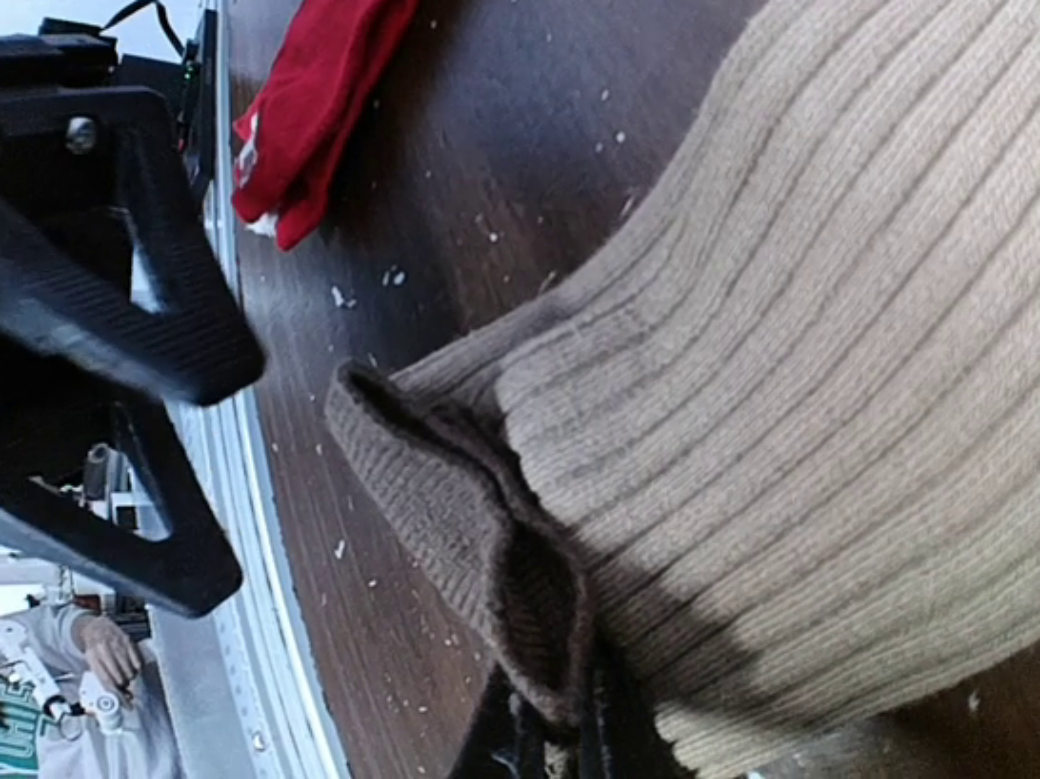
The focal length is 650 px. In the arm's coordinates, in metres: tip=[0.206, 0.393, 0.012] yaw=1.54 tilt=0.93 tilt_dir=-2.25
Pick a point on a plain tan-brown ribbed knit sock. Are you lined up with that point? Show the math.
Plain tan-brown ribbed knit sock: at (825, 418)
Going straight down, the gripper lands at: (584, 657)
Error right in the image ≈ 0.041 m
Error up in the image ≈ 0.040 m
Image right, in the arm's axes = (cos(yaw), sin(yaw)) = (cos(1.54), sin(1.54)) = (0.031, 1.000)
Image up, in the arm's axes = (-sin(yaw), cos(yaw)) = (-1.000, 0.031)
Move = error right · image right + error up · image up = 0.041 · (0.031, 1.000) + 0.040 · (-1.000, 0.031) = (-0.039, 0.042) m
New position = tip + move = (0.206, 0.393) + (-0.039, 0.042) = (0.167, 0.435) m
Length of the move = √((-0.039)² + 0.042²) = 0.057 m
Lined up (within 0.02 m)? 0.057 ≥ 0.02, so no
